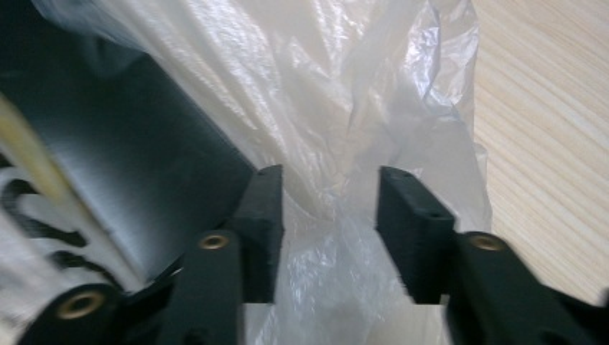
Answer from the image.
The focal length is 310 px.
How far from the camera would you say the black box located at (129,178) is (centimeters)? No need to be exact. 13 centimetres
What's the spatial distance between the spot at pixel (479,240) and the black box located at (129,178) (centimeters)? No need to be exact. 13 centimetres
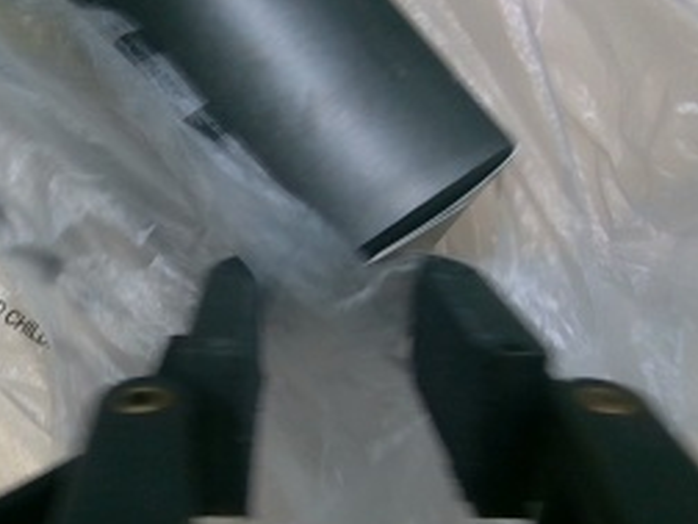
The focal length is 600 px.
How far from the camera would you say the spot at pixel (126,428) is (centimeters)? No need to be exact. 6 centimetres
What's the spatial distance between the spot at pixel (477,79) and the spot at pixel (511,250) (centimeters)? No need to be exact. 5 centimetres
